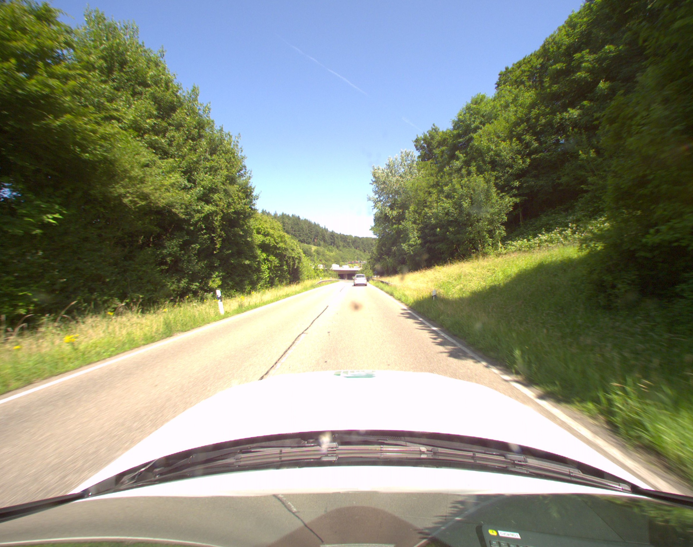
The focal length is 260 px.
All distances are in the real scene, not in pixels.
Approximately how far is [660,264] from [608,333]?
2.34 metres

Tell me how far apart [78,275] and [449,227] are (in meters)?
26.7

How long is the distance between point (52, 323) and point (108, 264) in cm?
219

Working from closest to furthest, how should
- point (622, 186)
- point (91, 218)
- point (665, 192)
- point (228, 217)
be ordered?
point (665, 192) → point (622, 186) → point (91, 218) → point (228, 217)

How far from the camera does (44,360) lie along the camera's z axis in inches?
174

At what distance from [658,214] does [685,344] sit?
8.98 feet

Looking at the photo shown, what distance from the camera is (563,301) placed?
734 centimetres

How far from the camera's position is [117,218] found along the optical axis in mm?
8137

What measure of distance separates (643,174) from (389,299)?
37.3 feet

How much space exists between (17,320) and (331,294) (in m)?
15.5

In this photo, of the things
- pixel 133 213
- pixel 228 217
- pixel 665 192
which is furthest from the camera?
pixel 228 217

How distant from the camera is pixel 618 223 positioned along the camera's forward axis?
583 centimetres

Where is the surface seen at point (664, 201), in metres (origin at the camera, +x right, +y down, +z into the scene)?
(6.49, -1.44, 5.36)

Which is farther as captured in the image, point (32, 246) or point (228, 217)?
point (228, 217)

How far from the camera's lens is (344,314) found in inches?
387

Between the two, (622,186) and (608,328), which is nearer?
(608,328)

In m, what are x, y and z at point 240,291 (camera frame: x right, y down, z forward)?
(-7.00, 1.20, 16.35)

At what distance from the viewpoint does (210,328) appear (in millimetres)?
7691

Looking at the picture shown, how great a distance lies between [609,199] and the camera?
6.02 metres

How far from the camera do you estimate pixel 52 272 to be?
20.8 ft

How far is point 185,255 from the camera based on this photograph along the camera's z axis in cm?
1131

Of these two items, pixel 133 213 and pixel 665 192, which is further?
pixel 133 213

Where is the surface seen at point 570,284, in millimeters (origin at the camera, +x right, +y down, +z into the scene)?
(6759, 381, 8009)
